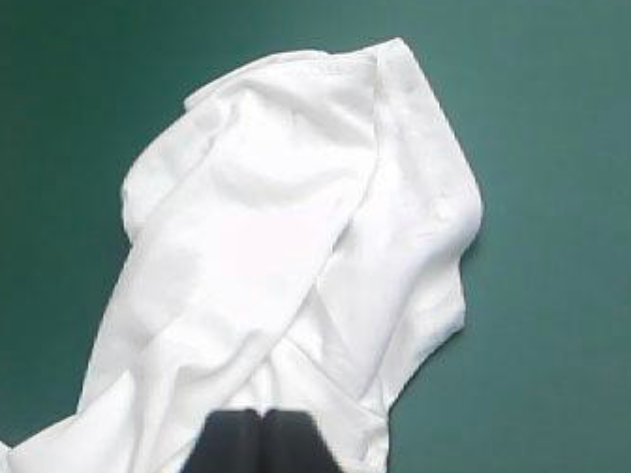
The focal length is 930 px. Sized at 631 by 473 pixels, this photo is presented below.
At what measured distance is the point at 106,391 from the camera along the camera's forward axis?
408mm

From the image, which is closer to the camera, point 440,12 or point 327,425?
point 327,425

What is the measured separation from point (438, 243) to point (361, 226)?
0.117ft

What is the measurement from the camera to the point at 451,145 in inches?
17.61

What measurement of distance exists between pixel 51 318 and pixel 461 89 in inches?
9.00

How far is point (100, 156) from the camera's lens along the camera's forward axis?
47.3 centimetres

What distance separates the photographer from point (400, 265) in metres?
0.416

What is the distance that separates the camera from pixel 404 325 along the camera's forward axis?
16.12 inches

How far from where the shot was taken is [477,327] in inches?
16.26

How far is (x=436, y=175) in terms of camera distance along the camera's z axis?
17.23 inches

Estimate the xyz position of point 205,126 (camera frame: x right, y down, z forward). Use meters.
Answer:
(-0.054, -0.054, 0.454)

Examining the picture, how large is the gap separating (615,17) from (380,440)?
23.9 cm

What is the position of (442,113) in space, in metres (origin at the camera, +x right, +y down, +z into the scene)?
(0.061, -0.060, 0.458)

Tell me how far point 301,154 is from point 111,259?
0.347 feet

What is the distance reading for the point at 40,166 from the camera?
0.476 metres

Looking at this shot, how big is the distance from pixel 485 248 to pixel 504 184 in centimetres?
3.4

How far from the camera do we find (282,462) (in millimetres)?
101

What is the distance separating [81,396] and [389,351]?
14.1 cm

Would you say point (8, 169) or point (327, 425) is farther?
point (8, 169)

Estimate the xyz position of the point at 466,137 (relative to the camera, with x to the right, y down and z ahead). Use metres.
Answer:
(0.072, -0.047, 0.452)
